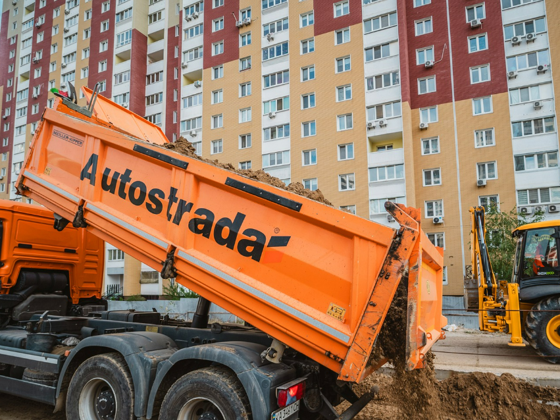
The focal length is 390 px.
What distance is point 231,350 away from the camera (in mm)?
3503

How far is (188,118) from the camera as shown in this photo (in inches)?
1364

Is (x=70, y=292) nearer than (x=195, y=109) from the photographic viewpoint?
Yes

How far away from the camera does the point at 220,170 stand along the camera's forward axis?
13.0ft

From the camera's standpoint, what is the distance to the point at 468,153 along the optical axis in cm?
2422

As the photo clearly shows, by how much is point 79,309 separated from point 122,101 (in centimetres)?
3603

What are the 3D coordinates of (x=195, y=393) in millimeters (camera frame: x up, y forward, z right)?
(-1686, 3513, -756)

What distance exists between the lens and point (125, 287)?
33.7 metres

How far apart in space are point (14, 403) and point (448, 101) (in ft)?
86.5

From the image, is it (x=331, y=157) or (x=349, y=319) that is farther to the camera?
(x=331, y=157)

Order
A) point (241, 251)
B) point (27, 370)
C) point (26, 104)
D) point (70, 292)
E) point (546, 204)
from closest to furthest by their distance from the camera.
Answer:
point (241, 251), point (27, 370), point (70, 292), point (546, 204), point (26, 104)

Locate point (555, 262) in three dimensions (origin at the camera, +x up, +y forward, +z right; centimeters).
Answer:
(-116, 792, 606)

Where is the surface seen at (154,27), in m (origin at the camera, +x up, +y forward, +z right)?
(17.25, 40.39, -11.71)

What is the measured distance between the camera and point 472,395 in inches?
202

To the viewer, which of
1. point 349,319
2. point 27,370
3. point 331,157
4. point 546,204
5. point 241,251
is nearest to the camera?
point 349,319

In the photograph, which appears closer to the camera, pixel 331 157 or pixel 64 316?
pixel 64 316

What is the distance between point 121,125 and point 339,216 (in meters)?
3.95

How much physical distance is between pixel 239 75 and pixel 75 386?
3067cm

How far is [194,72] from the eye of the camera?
35.2 meters

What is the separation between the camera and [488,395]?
5055mm

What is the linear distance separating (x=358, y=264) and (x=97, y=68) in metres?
44.7

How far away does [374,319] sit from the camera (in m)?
2.96

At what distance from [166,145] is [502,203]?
23288mm
